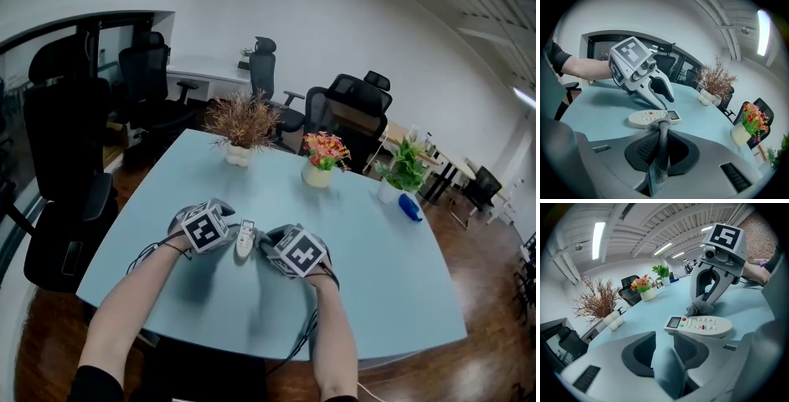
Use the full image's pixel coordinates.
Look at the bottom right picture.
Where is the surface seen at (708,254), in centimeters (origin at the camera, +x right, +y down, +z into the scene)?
(10.0, -10.6, 9.1)

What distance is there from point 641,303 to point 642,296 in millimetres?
85

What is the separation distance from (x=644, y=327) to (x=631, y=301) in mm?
841

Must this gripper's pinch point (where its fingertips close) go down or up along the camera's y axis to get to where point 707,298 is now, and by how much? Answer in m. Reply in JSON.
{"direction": "up", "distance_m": 0.060}

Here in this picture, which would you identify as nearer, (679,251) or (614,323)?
(614,323)

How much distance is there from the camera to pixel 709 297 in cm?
10.6

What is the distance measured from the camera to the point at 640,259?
3.497 m

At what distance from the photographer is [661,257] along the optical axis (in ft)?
16.677

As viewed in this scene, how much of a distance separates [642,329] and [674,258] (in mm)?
7451

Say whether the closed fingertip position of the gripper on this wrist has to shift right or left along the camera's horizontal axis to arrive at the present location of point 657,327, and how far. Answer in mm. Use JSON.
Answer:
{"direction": "left", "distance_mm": 29}

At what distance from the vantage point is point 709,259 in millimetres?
98

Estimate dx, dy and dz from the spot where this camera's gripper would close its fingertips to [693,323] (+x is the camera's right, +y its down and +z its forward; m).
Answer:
(0.048, -0.011, -0.011)

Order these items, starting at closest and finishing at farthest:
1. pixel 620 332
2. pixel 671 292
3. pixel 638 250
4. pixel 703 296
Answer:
1. pixel 703 296
2. pixel 620 332
3. pixel 671 292
4. pixel 638 250

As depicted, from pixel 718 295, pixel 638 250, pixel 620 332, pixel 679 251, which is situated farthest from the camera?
pixel 679 251

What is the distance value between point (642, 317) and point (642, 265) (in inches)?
176.13

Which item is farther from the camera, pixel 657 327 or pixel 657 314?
pixel 657 314

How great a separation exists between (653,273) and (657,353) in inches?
193.92

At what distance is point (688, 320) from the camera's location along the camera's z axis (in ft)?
0.368

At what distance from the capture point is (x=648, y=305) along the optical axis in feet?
1.261

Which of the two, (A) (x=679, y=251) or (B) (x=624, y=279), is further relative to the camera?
(A) (x=679, y=251)

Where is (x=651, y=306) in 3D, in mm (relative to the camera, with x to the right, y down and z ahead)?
(-73, 28, 350)

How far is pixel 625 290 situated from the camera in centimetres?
85.3

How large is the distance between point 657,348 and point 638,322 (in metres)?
0.166

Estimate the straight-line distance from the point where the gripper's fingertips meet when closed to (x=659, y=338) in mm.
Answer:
51

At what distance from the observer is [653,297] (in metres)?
0.477

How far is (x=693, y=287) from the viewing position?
13.5cm

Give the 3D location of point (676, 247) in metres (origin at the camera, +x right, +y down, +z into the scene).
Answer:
(1.114, -4.881, 4.125)
